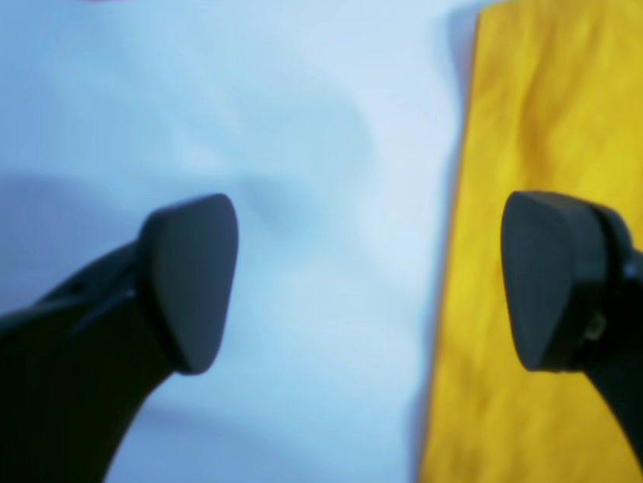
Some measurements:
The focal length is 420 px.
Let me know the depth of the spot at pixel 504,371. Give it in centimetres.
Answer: 18.0 centimetres
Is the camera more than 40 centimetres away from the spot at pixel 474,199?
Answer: no
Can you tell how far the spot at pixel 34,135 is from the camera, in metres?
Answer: 0.239 metres
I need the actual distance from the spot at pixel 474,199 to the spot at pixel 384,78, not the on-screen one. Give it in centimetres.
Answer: 7.0 centimetres
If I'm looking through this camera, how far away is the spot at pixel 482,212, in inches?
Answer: 7.1 inches
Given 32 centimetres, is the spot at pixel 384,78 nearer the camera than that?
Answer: yes
